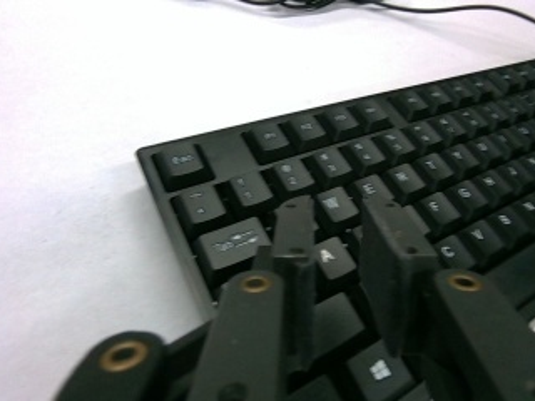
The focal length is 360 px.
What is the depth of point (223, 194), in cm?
14.0
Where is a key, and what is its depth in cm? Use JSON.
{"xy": [228, 246], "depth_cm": 12.4}
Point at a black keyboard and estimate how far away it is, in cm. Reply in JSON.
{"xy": [499, 147], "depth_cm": 19.1}
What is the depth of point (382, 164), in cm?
16.3
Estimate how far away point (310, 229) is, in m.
0.086
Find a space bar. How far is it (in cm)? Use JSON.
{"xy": [532, 269], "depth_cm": 14.9}
